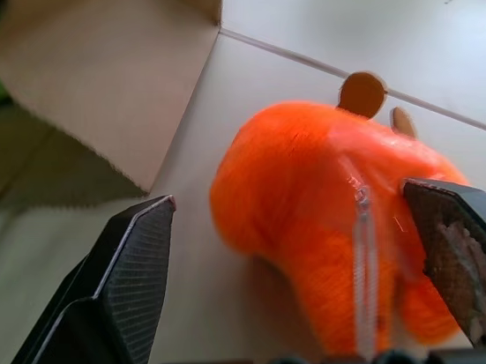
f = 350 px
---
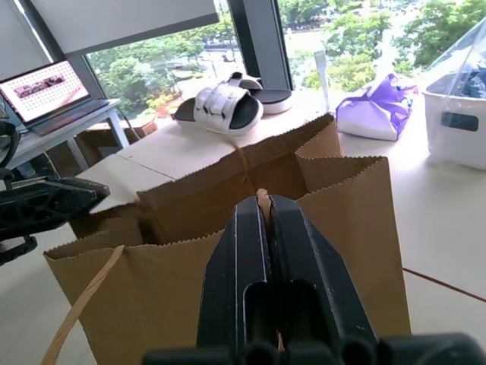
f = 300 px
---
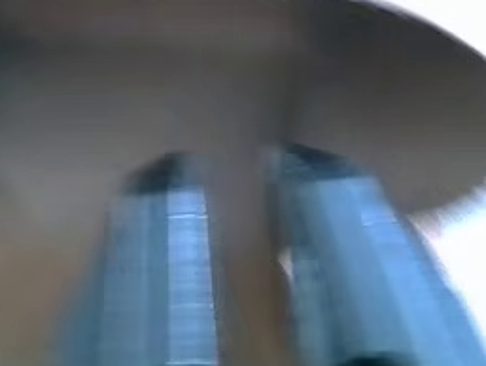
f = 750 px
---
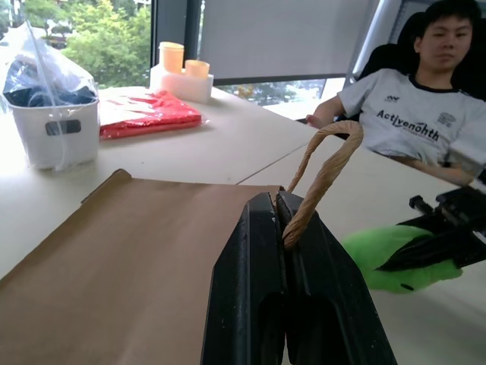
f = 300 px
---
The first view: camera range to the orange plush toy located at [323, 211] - 10.3 cm
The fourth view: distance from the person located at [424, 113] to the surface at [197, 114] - 77.3 cm
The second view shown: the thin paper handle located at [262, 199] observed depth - 9.3 cm
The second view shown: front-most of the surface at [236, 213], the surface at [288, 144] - the surface at [236, 213]
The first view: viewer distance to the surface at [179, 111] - 16.7 cm
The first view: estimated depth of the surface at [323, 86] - 18.9 cm
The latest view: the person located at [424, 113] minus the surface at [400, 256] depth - 71.0 cm
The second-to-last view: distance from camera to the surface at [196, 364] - 6.5 cm
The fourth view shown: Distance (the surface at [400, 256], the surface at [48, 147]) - 41.0 cm
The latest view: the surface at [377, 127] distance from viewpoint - 105.8 cm
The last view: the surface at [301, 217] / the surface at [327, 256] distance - 1.0 cm
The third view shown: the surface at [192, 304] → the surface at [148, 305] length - 0.4 cm
